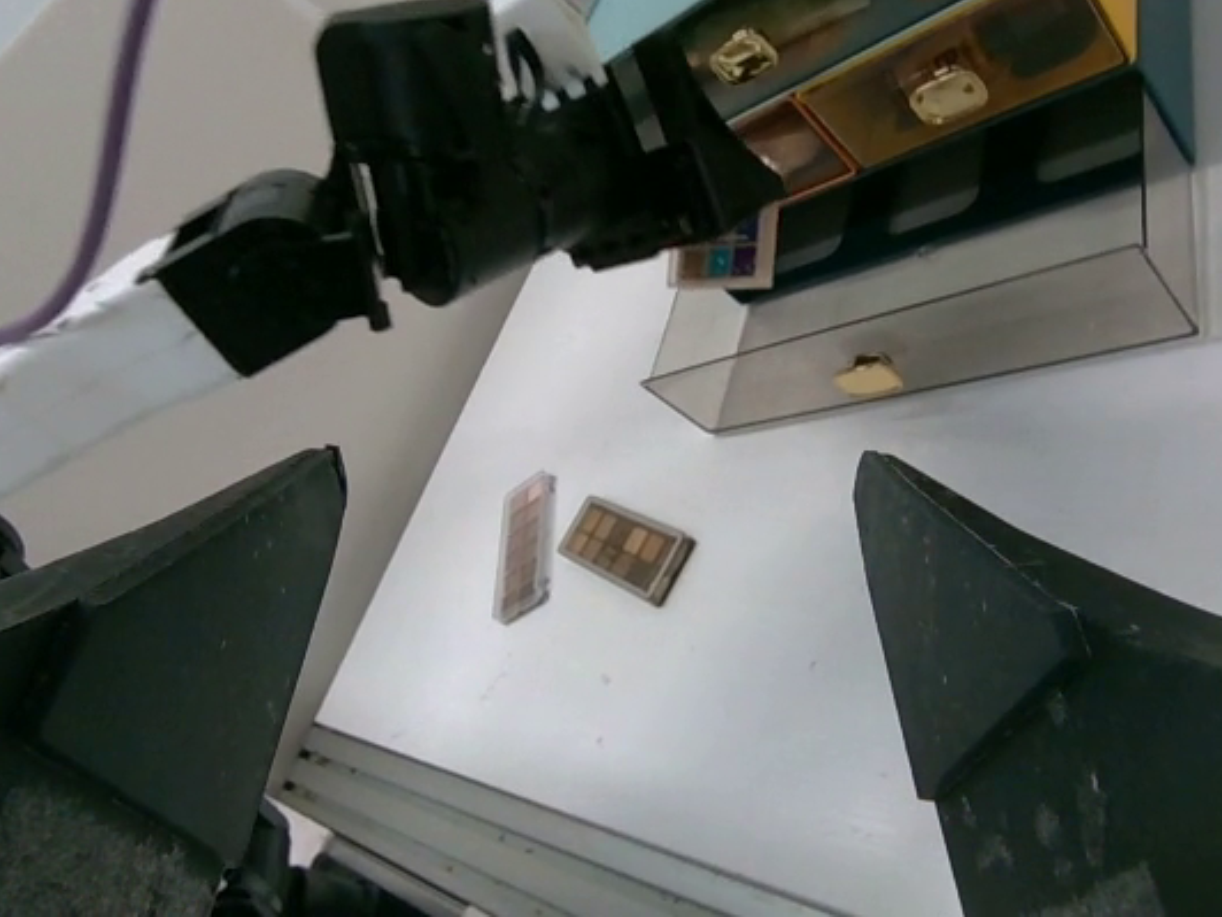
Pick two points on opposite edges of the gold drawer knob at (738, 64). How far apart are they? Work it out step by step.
Physical span: about 3.7 cm
Endpoints: (722, 81), (766, 37)
Span in the image = sqrt((766 - 722)^2 + (81 - 37)^2) = 62 px
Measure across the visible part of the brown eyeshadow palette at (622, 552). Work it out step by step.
Physical span: about 5.0 cm
Endpoints: (608, 580), (642, 517)
Span in the image = sqrt((642 - 608)^2 + (580 - 517)^2) = 72 px
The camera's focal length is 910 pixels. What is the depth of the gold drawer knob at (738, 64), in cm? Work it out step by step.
Distance from the camera = focal length * physical span / span in the image = 910 * 3.7 / 62 = 54.3 cm
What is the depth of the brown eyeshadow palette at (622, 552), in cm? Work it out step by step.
Distance from the camera = focal length * physical span / span in the image = 910 * 5.0 / 72 = 63.2 cm
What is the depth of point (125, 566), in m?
0.093
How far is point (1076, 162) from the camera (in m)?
0.550
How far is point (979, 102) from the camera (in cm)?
47.7
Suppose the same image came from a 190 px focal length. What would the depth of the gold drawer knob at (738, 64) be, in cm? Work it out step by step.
Distance from the camera = focal length * physical span / span in the image = 190 * 3.7 / 62 = 11.3 cm
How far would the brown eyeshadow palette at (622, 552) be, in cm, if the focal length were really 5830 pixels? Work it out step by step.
Distance from the camera = focal length * physical span / span in the image = 5830 * 5.0 / 72 = 404.9 cm
